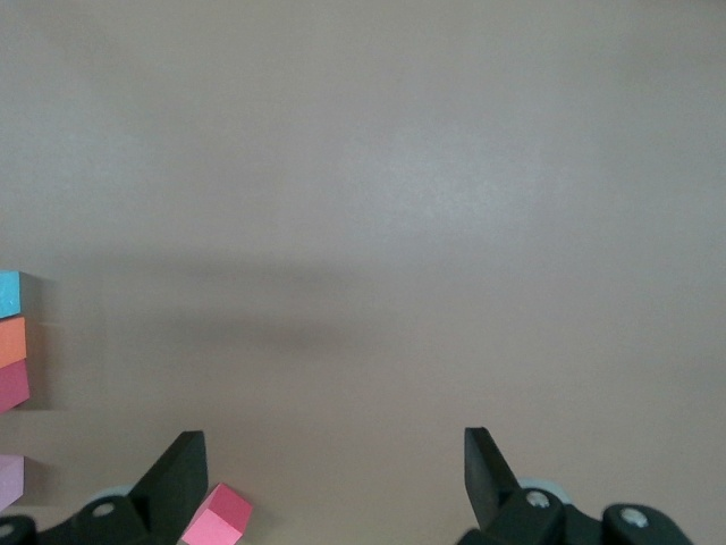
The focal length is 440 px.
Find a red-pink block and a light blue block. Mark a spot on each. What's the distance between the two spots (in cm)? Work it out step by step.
Red-pink block: at (220, 519), depth: about 58.4 cm
Light blue block: at (8, 277), depth: about 58.6 cm
Offset across the image: about 43.3 cm
Depth offset = 58.6 - 58.4 = 0.2 cm
Straight-line distance = sqrt(offset across the image^2 + depth offset^2) = sqrt(43.3^2 + 0.2^2) = 43.3 cm
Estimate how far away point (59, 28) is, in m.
0.562
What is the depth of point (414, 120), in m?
0.577
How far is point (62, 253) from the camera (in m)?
0.597
